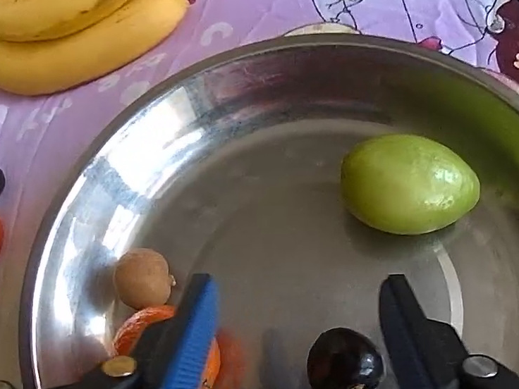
If paint floods the photo upward from the bottom, does the dark cherry at pixel (343, 364) stay clear of it longer than the green fruit at pixel (401, 183)? -> No.
If the green fruit at pixel (401, 183) were dragged vertically to the bottom of the photo, would the bottom-right quarter contain it? -> Yes.
